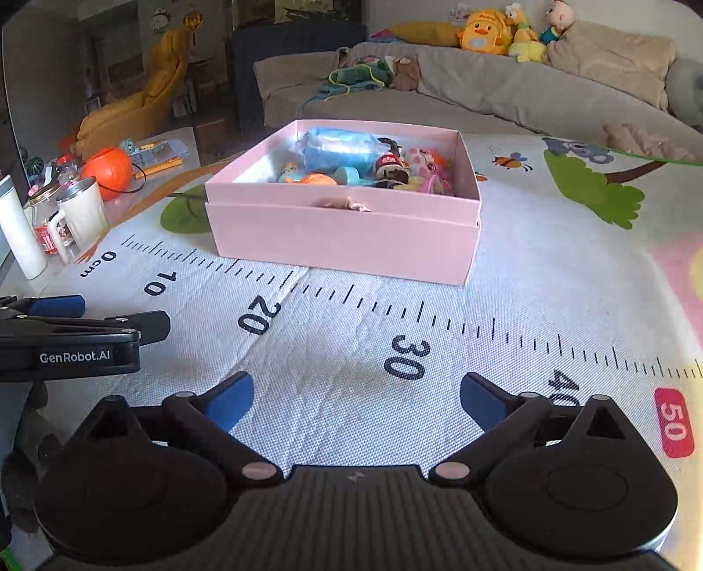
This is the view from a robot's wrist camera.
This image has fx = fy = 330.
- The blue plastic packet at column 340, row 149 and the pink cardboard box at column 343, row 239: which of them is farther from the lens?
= blue plastic packet
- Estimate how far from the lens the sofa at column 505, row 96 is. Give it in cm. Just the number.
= 100.8
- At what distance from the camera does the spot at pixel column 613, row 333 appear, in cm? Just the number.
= 19.4
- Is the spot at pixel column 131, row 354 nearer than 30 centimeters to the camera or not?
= yes
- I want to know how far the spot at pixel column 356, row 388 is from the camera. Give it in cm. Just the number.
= 17.3
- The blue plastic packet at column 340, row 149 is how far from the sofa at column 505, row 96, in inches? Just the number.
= 45.0
